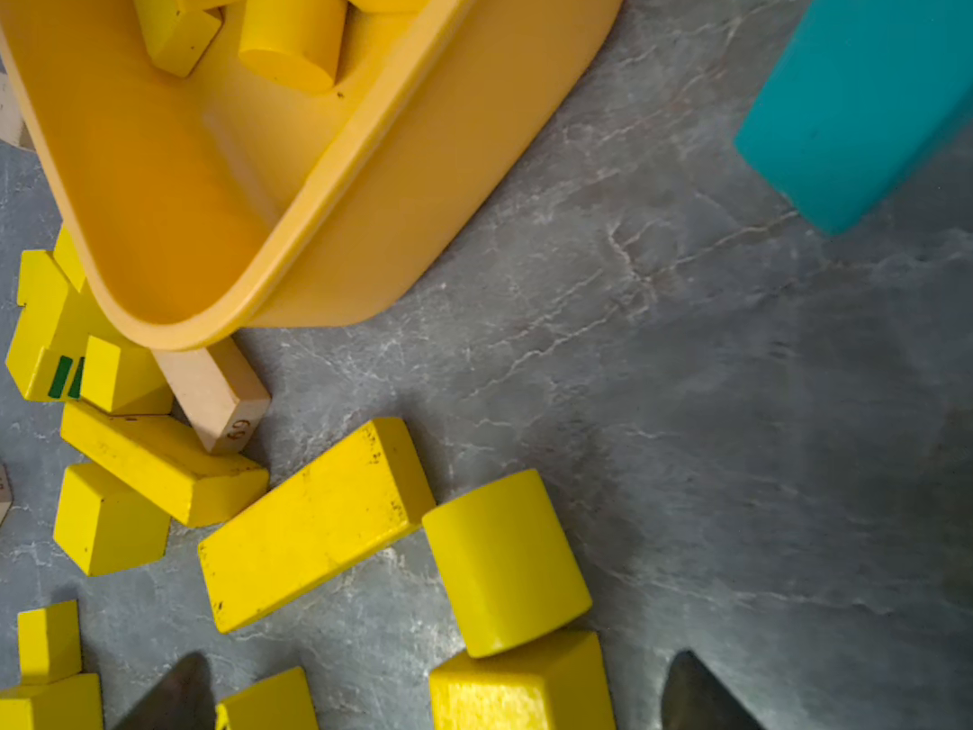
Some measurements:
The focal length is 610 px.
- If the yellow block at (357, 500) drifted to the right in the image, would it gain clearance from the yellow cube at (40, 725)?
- Yes.
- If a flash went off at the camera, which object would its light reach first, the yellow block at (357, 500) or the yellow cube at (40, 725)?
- The yellow block.
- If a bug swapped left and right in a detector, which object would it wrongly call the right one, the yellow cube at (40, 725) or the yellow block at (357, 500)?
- The yellow cube.
